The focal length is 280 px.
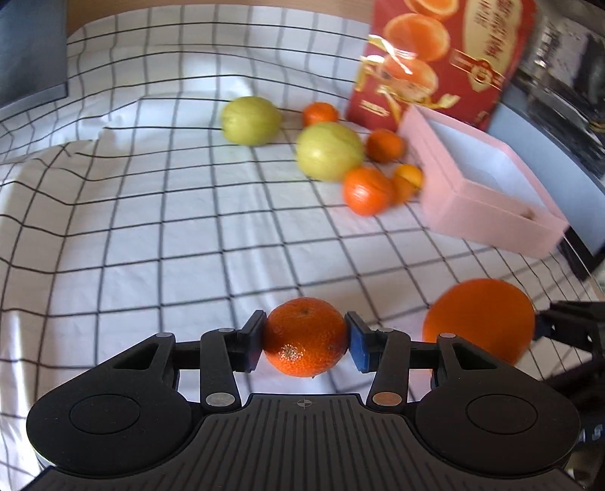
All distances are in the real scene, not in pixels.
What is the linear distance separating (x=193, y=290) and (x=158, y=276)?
0.029 meters

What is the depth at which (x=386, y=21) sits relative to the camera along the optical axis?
0.907 ft

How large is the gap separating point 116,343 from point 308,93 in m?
0.371

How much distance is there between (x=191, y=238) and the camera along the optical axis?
206mm

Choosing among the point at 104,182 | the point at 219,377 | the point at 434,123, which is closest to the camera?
the point at 219,377

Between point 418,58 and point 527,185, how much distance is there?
0.797ft

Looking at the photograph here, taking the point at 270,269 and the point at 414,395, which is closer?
the point at 414,395

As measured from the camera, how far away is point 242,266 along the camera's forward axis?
0.649 feet

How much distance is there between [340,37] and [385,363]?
44.2cm

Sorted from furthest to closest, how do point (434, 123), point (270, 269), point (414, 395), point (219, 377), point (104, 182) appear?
point (434, 123)
point (104, 182)
point (270, 269)
point (414, 395)
point (219, 377)

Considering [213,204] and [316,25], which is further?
[316,25]

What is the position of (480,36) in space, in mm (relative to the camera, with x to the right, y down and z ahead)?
(254, -305, 256)

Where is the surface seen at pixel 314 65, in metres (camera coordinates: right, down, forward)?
(0.017, -0.282, 0.369)

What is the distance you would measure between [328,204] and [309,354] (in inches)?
6.61

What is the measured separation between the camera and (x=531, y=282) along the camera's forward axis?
245 mm

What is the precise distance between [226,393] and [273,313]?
69 mm

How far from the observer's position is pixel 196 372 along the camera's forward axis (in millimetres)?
139

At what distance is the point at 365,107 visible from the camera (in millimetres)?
379

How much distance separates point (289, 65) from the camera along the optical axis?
35.4 centimetres

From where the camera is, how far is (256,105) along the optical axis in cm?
26.7

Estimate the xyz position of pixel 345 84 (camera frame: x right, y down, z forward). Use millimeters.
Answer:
(69, -263, 394)

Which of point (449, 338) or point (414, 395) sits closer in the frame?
point (449, 338)

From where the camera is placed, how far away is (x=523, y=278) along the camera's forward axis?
0.247 metres
